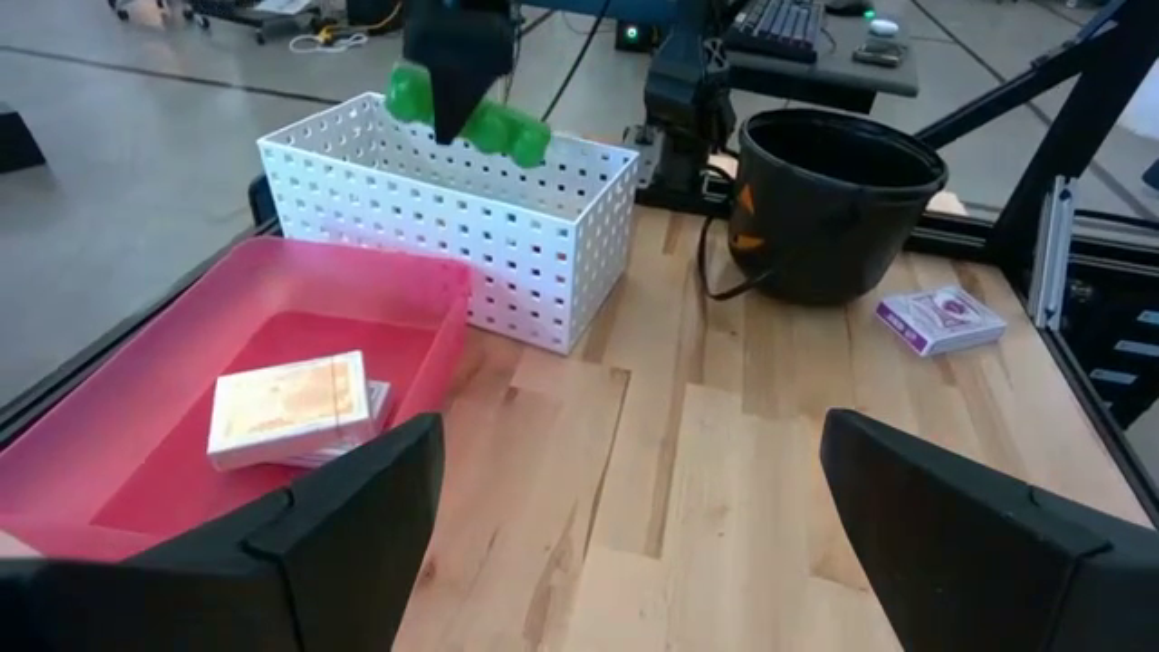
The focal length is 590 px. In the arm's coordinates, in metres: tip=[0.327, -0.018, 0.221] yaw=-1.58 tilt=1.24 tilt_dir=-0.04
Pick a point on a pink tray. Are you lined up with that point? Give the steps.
Pink tray: pixel (111, 482)
Going straight down, the gripper lands: below the picture
Error right in the picture ~ -0.282 m
Error up in the picture ~ 0.144 m
Picture right, in the arm's axes = (cos(yaw), sin(yaw)) = (cos(-1.58), sin(-1.58)) = (-0.009, -1.000)
Picture up, in the arm's axes = (-sin(yaw), cos(yaw)) = (1.000, -0.009)
Move = error right * picture right + error up * picture up = -0.282 * (-0.009, -1.000) + 0.144 * (1.000, -0.009) = (0.147, 0.281) m
Goal = tip + move = (0.327, -0.018) + (0.147, 0.281) = (0.474, 0.263) m
Length of the move = sqrt(0.147**2 + 0.281**2) = 0.317 m
Lined up (within 0.02 m)? 0.317 >= 0.02, so no
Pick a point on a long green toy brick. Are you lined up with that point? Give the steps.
Long green toy brick: pixel (500, 129)
Going straight down, the gripper lands: below the picture
Error right in the picture ~ -0.067 m
Error up in the picture ~ 0.369 m
Picture right, in the arm's axes = (cos(yaw), sin(yaw)) = (cos(-1.58), sin(-1.58)) = (-0.009, -1.000)
Picture up, in the arm's axes = (-sin(yaw), cos(yaw)) = (1.000, -0.009)
Move = error right * picture right + error up * picture up = -0.067 * (-0.009, -1.000) + 0.369 * (1.000, -0.009) = (0.370, 0.064) m
Goal = tip + move = (0.327, -0.018) + (0.370, 0.064) = (0.697, 0.046) m
Length of the move = sqrt(0.370**2 + 0.064**2) = 0.375 m
Lined up (within 0.02 m)? 0.375 >= 0.02, so no
